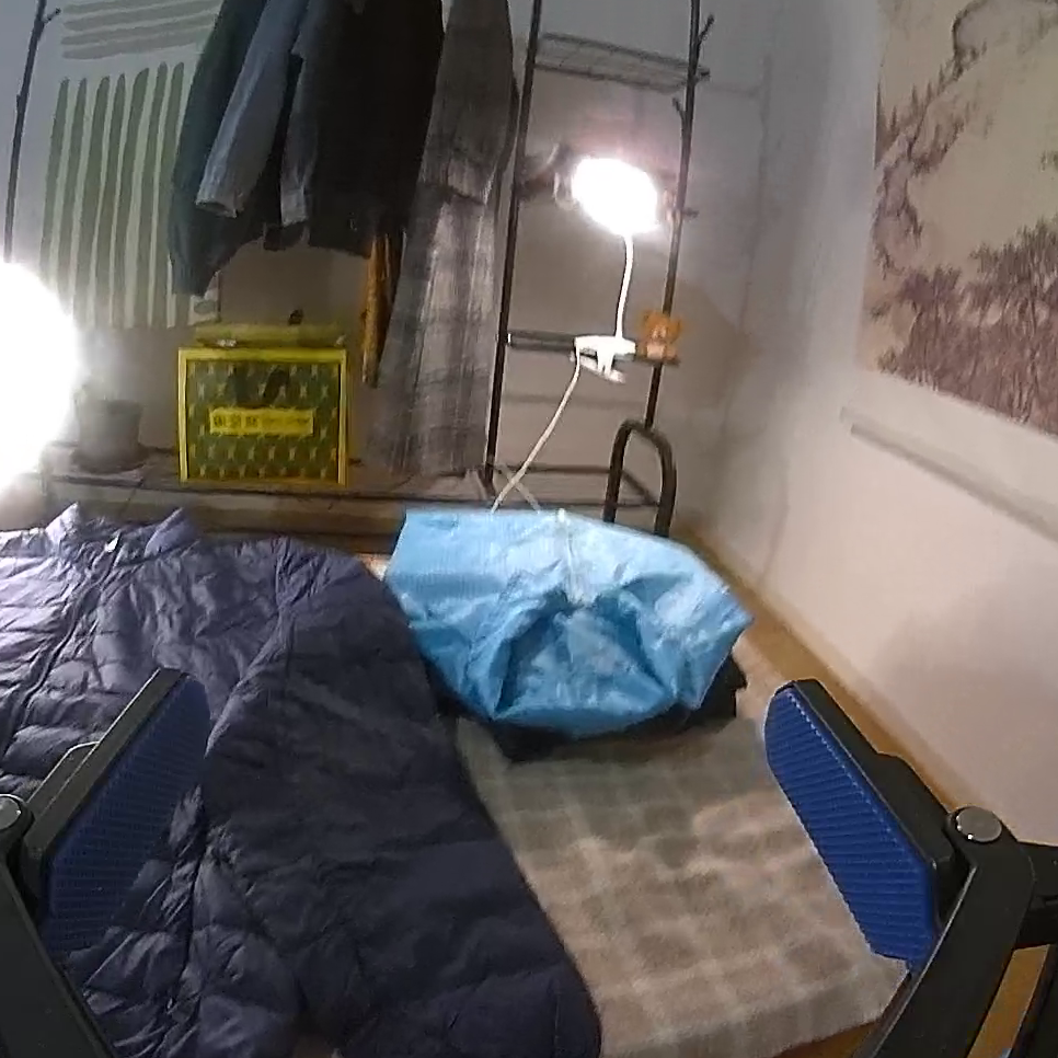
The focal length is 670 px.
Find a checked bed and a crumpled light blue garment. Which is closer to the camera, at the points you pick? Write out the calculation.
Checked bed: at (697, 867), depth: about 41.0 cm
Crumpled light blue garment: at (565, 627), depth: about 57.9 cm
Depths: 41.0 < 57.9
Closer to the camera: checked bed
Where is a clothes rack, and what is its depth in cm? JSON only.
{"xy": [536, 27], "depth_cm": 112.6}
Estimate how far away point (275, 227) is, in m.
1.095
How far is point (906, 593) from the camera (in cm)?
106.8
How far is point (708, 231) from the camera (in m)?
1.657
